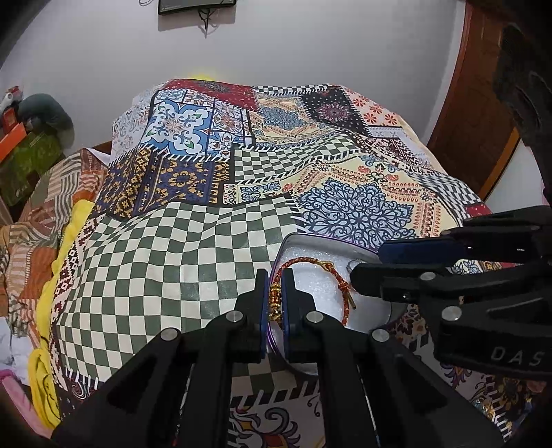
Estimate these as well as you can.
Say the depth of the spot at pixel (114, 297). (in centimetres) About 12.2 centimetres from the camera.
Say the depth of the spot at pixel (427, 174). (in centimetres) About 30.4 centimetres from the camera.
Say the depth of the spot at pixel (362, 145). (in centimetres) About 32.1 centimetres from the camera.
Say the depth of the spot at pixel (347, 79). (in centimetres) About 113.3 centimetres from the camera.
Say the depth of the spot at pixel (333, 218). (in centimetres) About 19.5 centimetres from the camera.
Say the depth of the spot at pixel (341, 93). (in centimetres) About 54.7 centimetres from the camera.
Is the spot at pixel (153, 312) out past 30 centimetres from the camera? (Y/N) N
how far apart the spot at pixel (362, 145) and the spot at pixel (333, 218)
(in centimetres) I'd say 20.1 centimetres.
